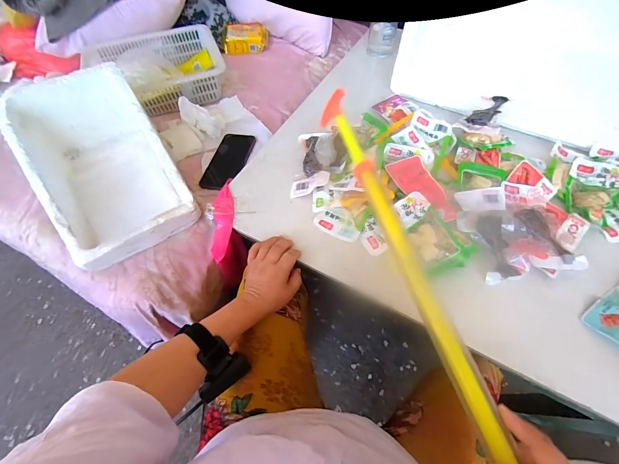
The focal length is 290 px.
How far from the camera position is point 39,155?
0.510m

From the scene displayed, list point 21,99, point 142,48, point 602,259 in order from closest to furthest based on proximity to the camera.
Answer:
point 602,259 < point 21,99 < point 142,48

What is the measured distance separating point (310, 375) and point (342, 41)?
910 mm

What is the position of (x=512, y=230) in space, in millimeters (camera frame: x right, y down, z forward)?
(327, -2, 463)

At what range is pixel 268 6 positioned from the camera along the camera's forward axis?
85.2 cm

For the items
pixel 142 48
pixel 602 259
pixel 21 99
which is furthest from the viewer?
pixel 142 48

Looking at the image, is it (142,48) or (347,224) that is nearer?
(347,224)

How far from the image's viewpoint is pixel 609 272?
0.454 meters

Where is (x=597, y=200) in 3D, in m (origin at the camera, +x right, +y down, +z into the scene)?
(0.491, -0.053, 0.490)

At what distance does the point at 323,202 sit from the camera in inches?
19.84

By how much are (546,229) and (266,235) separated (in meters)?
0.449

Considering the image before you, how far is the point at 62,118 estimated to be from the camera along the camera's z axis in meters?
0.588

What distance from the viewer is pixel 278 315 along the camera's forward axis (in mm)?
453

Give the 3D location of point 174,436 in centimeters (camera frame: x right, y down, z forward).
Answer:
(-14.2, 21.5, 30.2)

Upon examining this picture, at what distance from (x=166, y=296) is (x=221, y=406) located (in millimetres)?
199

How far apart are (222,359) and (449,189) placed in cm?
45.8

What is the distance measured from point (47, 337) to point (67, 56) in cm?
78.6

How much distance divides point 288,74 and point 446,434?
0.861m

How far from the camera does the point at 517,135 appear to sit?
0.618 meters

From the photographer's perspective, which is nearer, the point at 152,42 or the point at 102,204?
the point at 102,204

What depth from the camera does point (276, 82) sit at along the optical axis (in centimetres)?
77.7

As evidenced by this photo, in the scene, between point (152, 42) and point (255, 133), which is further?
point (152, 42)

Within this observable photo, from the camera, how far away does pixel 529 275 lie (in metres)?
0.449
